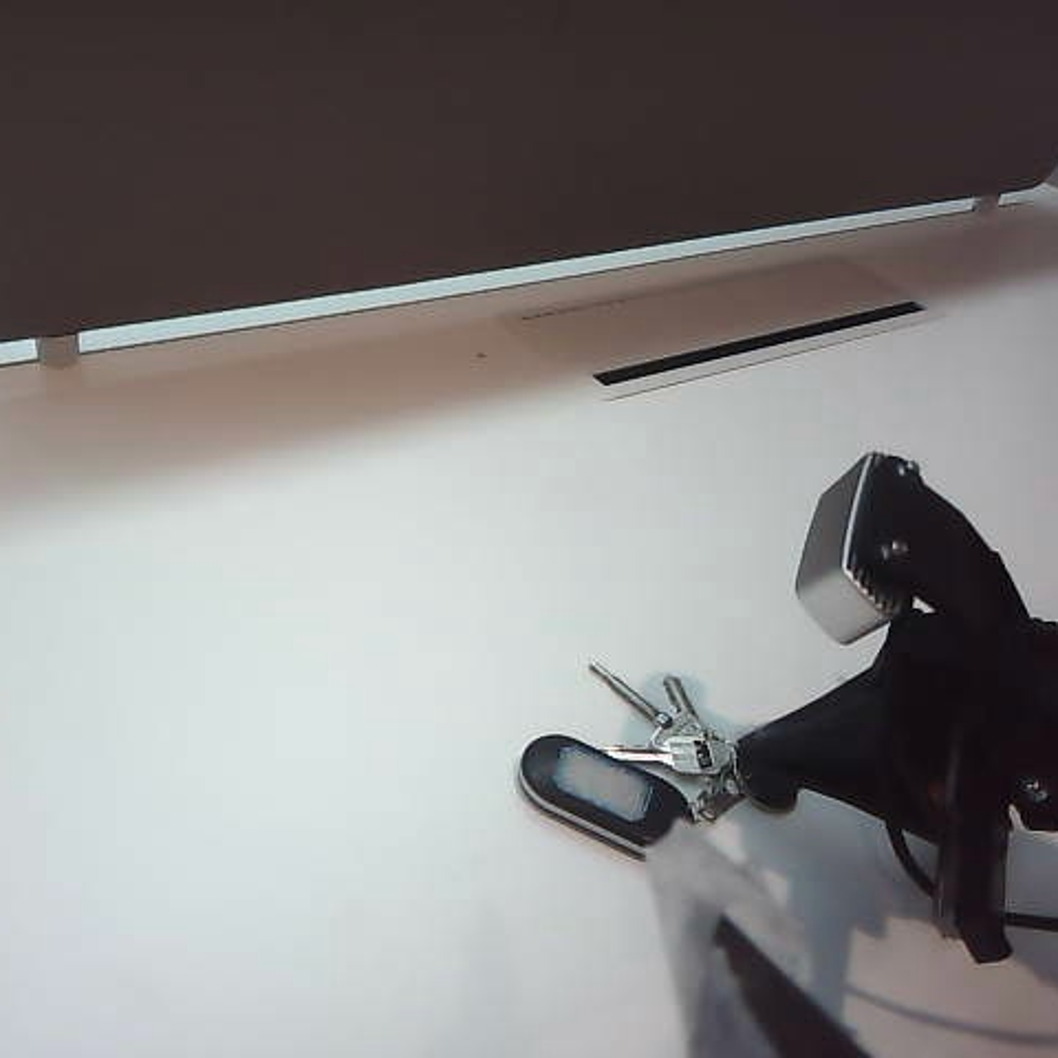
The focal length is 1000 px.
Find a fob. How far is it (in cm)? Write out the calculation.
Pixel: (611, 799)
Edge pixels: (523, 755), (669, 828)
Apparent size = √((669 - 523)² + (828 - 755)²) = 163 px
Real size ≈ 6.1 cm
Depth = focal length · real size / apparent size = 1000 · 6.1 / 163 = 37.4 cm
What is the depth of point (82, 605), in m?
0.444
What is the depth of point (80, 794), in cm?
37.2
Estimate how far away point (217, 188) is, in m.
0.554
